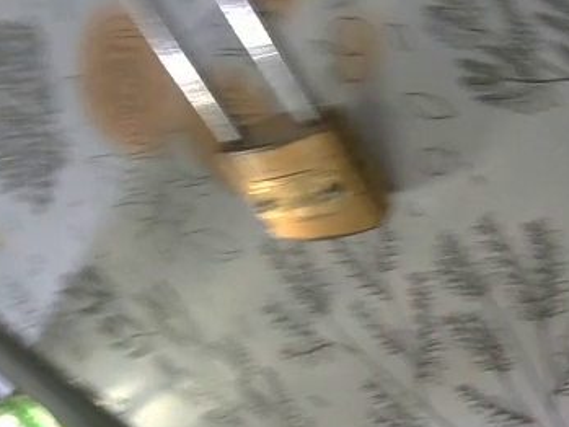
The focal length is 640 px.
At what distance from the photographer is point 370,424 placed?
0.154 meters

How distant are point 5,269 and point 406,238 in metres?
0.174

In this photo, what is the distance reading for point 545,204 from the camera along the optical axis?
0.117 meters

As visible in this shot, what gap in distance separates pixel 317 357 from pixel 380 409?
0.021m

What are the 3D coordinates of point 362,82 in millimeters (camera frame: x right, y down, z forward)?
(17, -28, 137)

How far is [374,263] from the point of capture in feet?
0.473

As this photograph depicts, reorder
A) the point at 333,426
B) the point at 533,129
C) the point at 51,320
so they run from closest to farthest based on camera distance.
the point at 533,129
the point at 333,426
the point at 51,320

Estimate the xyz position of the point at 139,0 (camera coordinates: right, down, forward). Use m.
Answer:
(-0.037, -0.055, 0.176)

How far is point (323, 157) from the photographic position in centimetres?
12.6

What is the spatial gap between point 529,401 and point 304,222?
61mm

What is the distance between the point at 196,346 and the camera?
0.625ft

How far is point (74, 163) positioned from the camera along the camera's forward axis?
8.24 inches

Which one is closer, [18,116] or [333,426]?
[333,426]

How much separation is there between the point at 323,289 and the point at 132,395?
0.315 feet

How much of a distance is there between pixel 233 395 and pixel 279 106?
0.085 m

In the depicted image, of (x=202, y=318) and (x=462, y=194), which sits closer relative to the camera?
(x=462, y=194)

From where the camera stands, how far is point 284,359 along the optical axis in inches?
6.62

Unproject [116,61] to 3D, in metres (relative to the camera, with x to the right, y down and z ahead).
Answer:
(-0.046, -0.042, 0.186)

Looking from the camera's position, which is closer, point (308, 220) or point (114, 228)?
point (308, 220)

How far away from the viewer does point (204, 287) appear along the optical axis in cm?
18.2

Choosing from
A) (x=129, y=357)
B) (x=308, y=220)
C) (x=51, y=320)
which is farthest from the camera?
(x=51, y=320)

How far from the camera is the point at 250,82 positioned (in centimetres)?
15.7
